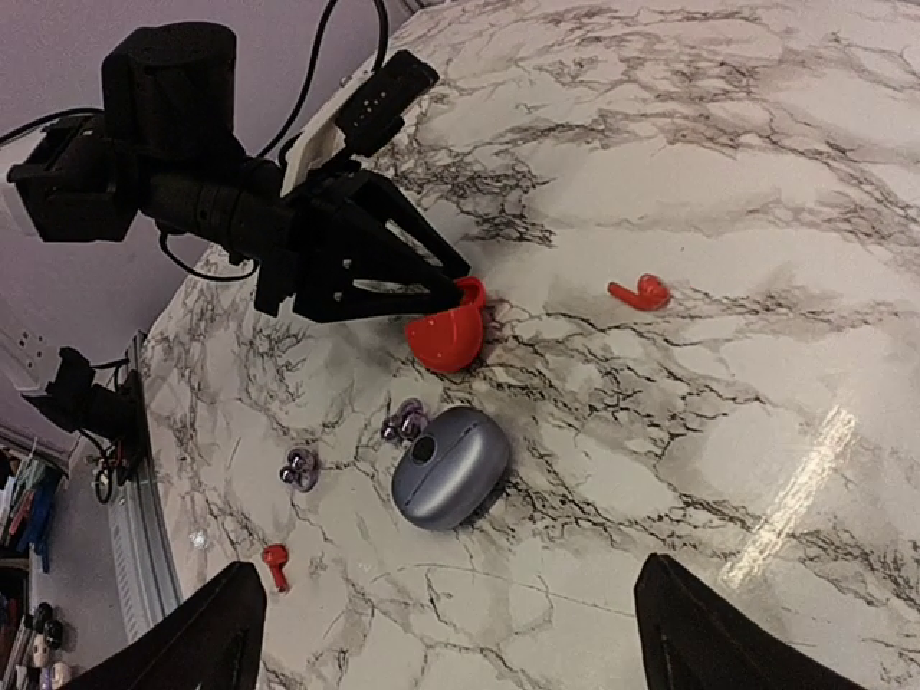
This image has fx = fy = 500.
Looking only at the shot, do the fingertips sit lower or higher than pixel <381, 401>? In the shot, the fingertips appear lower than pixel <381, 401>.
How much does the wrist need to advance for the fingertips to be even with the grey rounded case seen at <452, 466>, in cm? I'd say 11.0 cm.
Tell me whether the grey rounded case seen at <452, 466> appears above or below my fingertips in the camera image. The grey rounded case seen at <452, 466> appears above the fingertips in the camera image.
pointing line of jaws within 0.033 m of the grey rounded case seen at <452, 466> no
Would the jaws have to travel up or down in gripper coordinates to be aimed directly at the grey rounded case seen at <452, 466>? You'd move down.
